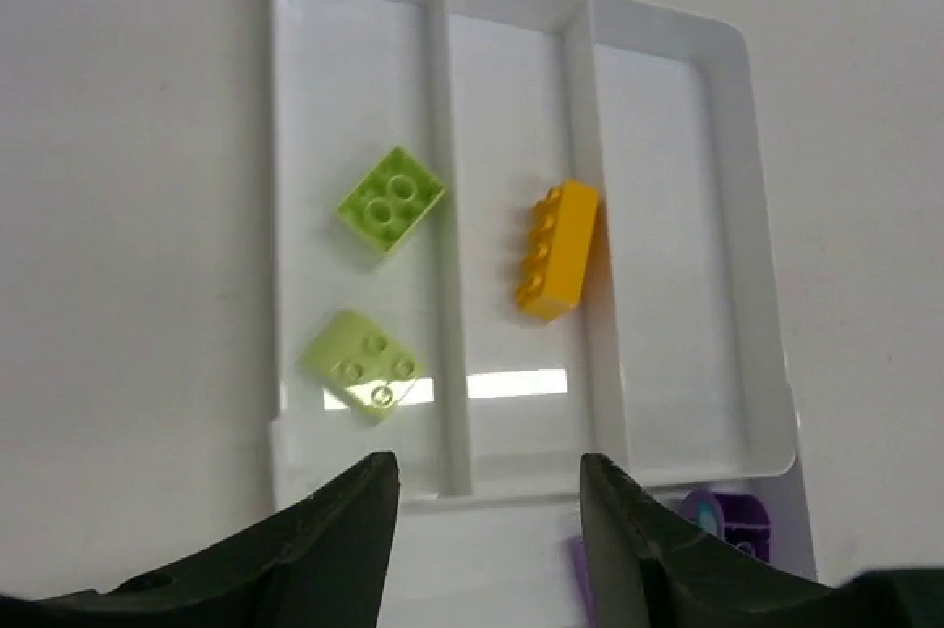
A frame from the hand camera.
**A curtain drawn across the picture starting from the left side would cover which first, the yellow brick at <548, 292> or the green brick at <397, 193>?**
The green brick.

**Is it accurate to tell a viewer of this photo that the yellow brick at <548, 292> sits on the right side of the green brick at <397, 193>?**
Yes.

